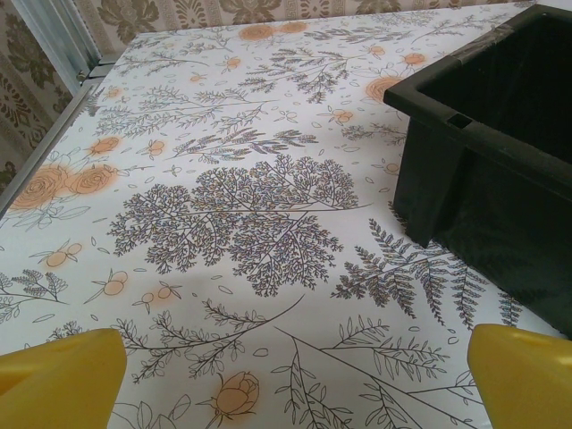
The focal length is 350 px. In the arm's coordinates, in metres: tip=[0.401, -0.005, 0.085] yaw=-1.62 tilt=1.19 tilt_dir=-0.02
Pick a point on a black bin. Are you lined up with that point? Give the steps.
Black bin: at (465, 206)
Where the gripper would land if lowered straight down: (310, 407)
Offset right in the picture ≈ 0.076 m
Offset up in the picture ≈ 0.071 m
Picture right, in the arm's axes = (cos(yaw), sin(yaw)) = (cos(-1.62), sin(-1.62)) = (-0.049, -0.999)
Picture up, in the arm's axes = (-sin(yaw), cos(yaw)) = (0.999, -0.049)
Move = offset right × picture right + offset up × picture up = 0.076 × (-0.049, -0.999) + 0.071 × (0.999, -0.049) = (0.067, -0.079) m
New position = tip + move = (0.401, -0.005) + (0.067, -0.079) = (0.468, -0.084) m
Length of the move = √(0.067² + (-0.079)²) = 0.104 m
Lined up (within 0.02 m)? 0.104 ≥ 0.02, so no
